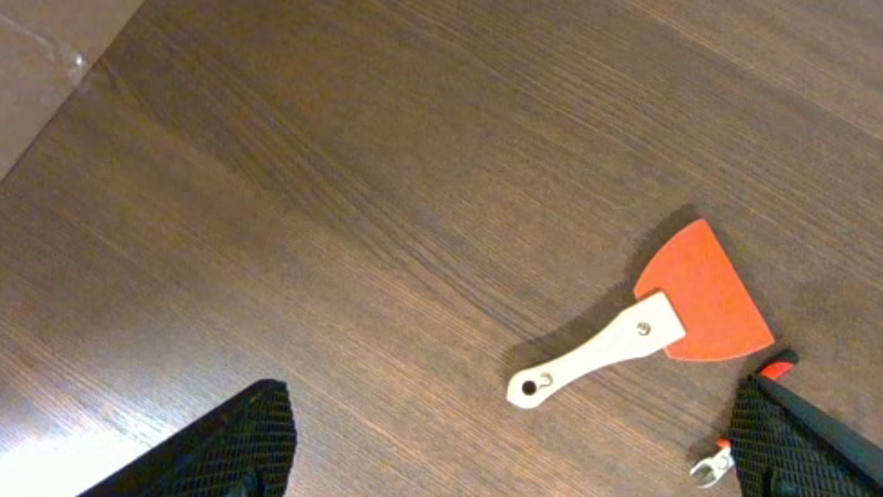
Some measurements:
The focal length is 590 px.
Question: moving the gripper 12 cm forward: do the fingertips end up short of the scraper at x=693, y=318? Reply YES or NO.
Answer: YES.

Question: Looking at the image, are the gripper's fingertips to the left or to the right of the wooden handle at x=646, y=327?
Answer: Left.

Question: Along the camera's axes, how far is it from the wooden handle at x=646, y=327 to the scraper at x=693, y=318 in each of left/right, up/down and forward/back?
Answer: Right by 3 cm, up by 1 cm, forward by 0 cm.

